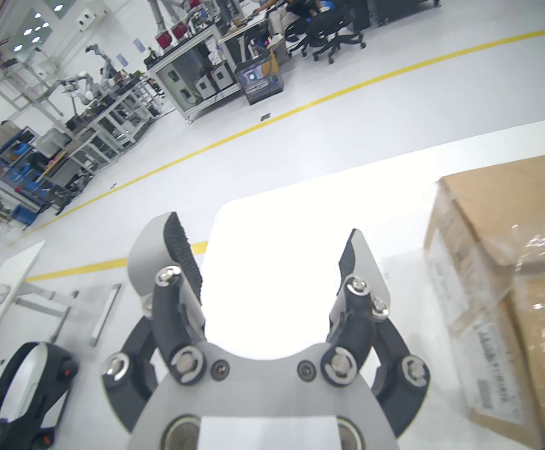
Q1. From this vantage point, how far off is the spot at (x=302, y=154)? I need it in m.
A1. 1.6 metres, roughly.

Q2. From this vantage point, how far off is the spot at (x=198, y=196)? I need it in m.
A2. 1.9 metres, roughly.

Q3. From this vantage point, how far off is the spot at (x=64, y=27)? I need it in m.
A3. 3.9 metres, roughly.

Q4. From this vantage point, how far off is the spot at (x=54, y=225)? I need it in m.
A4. 3.5 metres, roughly.

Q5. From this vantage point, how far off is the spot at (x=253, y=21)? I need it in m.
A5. 2.2 metres, roughly.

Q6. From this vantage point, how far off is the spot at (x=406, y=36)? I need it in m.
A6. 2.0 metres, roughly.

